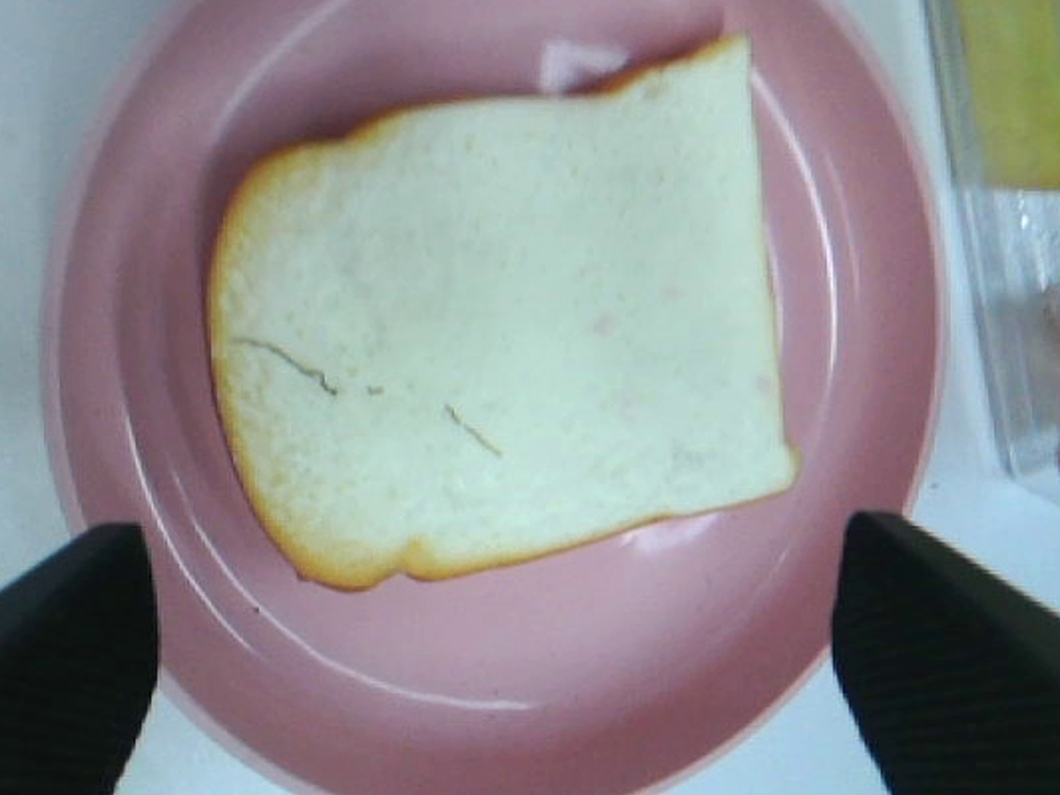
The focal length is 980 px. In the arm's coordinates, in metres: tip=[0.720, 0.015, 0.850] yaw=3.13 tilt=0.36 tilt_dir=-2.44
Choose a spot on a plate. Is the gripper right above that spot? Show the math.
Plate: pixel (544, 690)
Going straight down, the gripper lands at: (367, 420)
Offset right in the picture ≈ 0.048 m
Offset up in the picture ≈ -0.075 m
Picture right, in the arm's axes = (cos(yaw), sin(yaw)) = (cos(3.13), sin(3.13)) = (-1.000, 0.012)
Picture up, in the arm's axes = (-sin(yaw), cos(yaw)) = (-0.012, -1.000)
Move = offset right · picture right + offset up · picture up = 0.048 · (-1.000, 0.012) + (-0.075) · (-0.012, -1.000) = (-0.047, 0.076) m
New position = tip + move = (0.720, 0.015) + (-0.047, 0.076) = (0.673, 0.091) m
Distance to move = √((-0.047)² + 0.076²) = 0.089 m
Lined up (within 0.02 m)? 0.089 ≥ 0.02, so no
